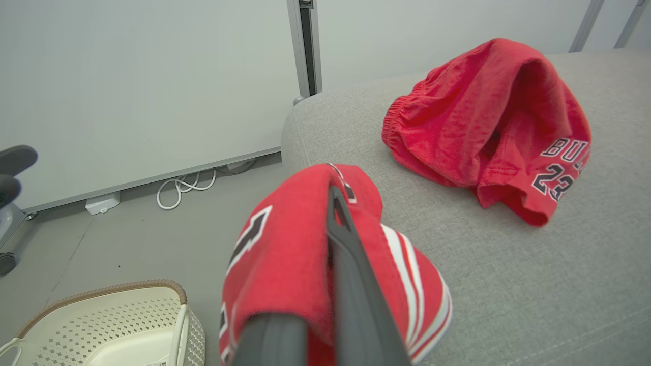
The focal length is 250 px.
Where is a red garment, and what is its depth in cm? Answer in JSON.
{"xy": [486, 128], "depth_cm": 18.6}
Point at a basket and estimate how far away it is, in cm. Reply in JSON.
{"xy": [127, 324], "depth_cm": 46.0}
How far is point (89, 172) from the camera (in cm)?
72.1
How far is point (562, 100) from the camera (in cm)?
18.1
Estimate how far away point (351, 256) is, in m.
0.07
